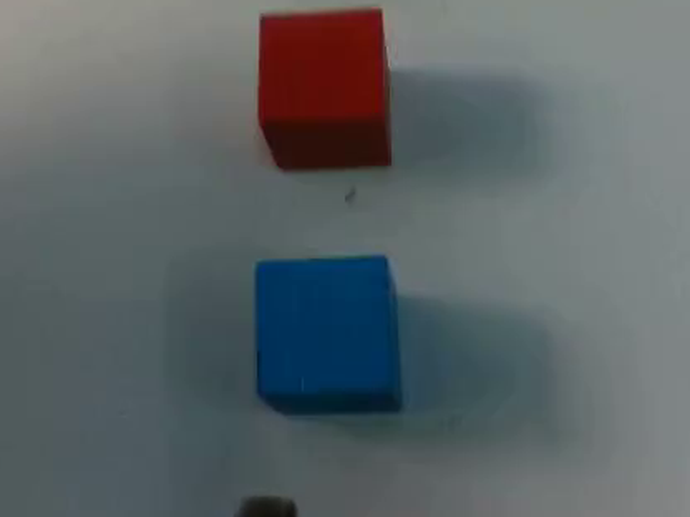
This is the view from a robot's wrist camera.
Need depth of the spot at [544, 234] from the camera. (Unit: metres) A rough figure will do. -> 0.40
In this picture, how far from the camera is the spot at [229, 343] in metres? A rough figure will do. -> 0.40
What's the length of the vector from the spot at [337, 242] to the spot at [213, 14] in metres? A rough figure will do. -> 0.12
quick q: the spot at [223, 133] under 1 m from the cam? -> Yes.
